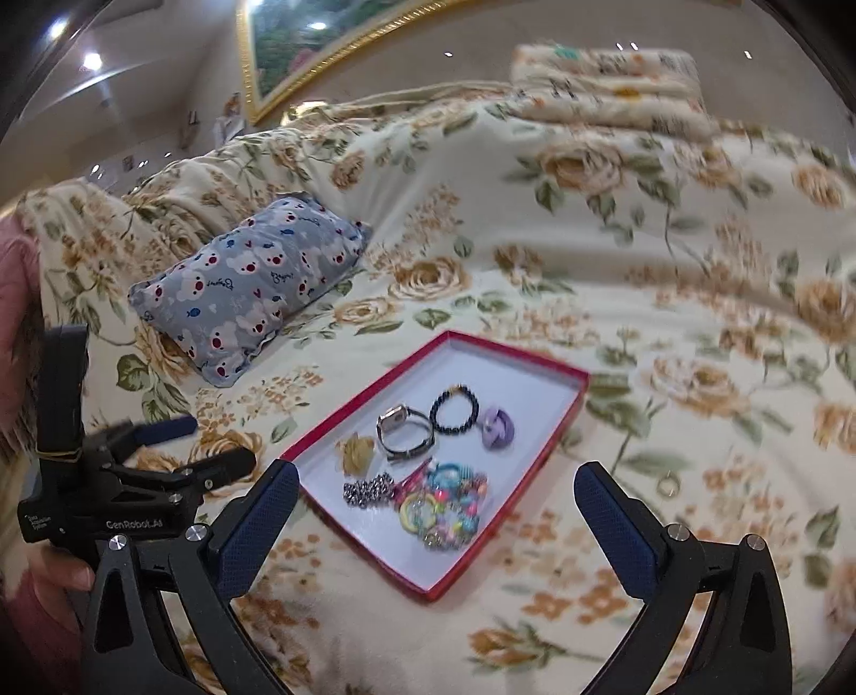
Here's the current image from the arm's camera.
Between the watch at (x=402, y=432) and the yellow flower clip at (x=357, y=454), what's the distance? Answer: Just about 6.2 cm.
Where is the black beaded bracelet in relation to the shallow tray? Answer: The black beaded bracelet is in the shallow tray.
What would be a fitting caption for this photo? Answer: A shallow tray of jewelry and accessories rests on a floral cloth in front of a gripper.
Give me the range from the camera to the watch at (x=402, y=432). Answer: Estimated at 35.3 cm.
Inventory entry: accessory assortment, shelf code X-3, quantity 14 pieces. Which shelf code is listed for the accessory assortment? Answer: X-3
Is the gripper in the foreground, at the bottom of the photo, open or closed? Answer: It is open.
